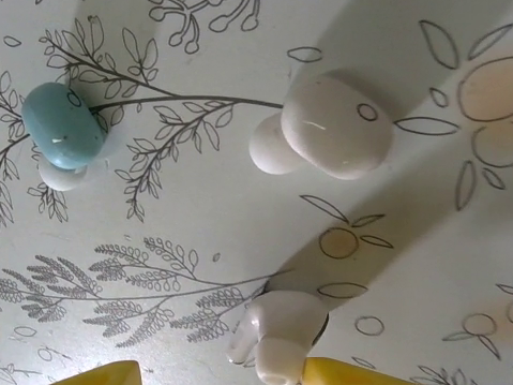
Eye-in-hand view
Question: Along the image's horizontal, which way should someone push the small white plastic earbud at (x=278, y=339) to move it toward the pale-blue earbud at (x=63, y=123), left or right?
A. right B. left
Answer: B

Question: If the robot visits the pale-blue earbud at (x=63, y=123) first and then the small white plastic earbud at (x=278, y=339), which way does it travel between them, right or left?
A. left B. right
Answer: B

Question: With y measured downward from the top of the image, whose center has the lower y number, the small white plastic earbud at (x=278, y=339) or the pale-blue earbud at (x=63, y=123)?
A. the pale-blue earbud B. the small white plastic earbud
Answer: A

